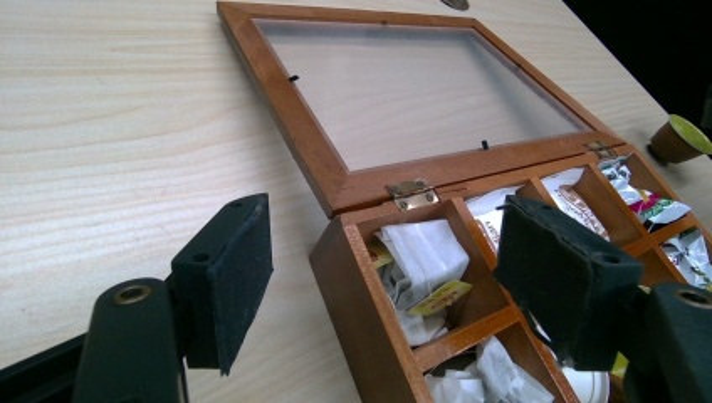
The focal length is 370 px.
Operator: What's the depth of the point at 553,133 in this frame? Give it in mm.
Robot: I'd estimate 282 mm.
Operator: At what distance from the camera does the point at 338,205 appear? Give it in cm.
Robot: The point at 338,205 sits about 16.0 cm away.
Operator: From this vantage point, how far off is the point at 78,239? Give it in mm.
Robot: 161 mm or so.
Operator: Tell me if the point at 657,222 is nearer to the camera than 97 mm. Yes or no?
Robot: No
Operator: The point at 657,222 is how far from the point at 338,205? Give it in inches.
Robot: That's roughly 8.8 in.
